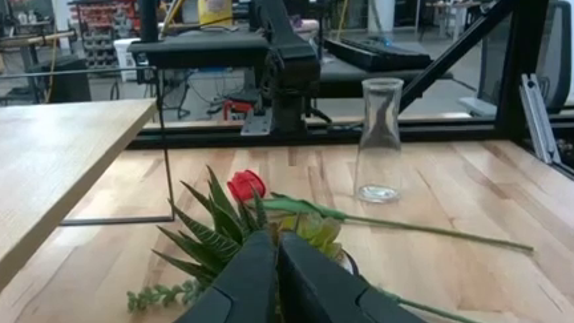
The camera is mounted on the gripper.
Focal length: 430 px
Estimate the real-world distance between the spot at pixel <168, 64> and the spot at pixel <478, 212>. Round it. About 64 cm
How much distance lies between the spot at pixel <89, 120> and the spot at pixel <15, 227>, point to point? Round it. About 21 cm
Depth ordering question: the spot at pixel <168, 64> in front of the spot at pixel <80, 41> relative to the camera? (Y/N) Y
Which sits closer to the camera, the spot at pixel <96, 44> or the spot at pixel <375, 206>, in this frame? The spot at pixel <375, 206>
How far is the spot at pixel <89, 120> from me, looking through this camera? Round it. About 39 cm
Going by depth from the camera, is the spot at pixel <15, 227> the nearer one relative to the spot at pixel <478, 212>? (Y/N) Y
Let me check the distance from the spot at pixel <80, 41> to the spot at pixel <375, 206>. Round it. About 375 cm
